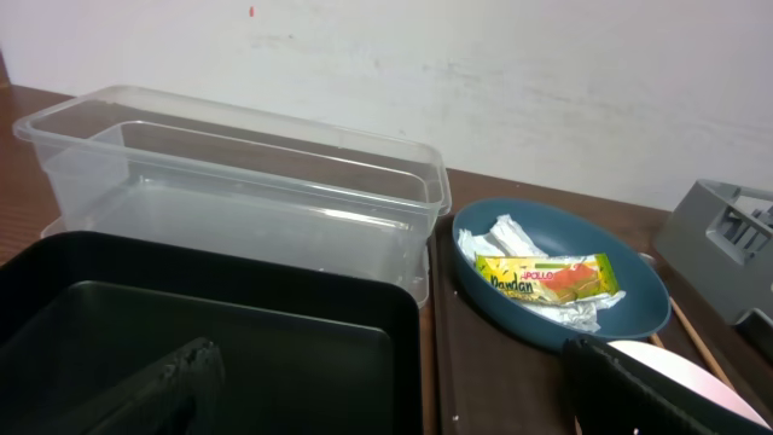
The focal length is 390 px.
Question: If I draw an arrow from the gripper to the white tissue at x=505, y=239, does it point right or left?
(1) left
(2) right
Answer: 2

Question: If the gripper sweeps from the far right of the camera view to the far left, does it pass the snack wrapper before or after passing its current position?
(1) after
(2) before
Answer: 2

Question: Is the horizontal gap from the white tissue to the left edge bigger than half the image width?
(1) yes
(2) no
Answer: 1

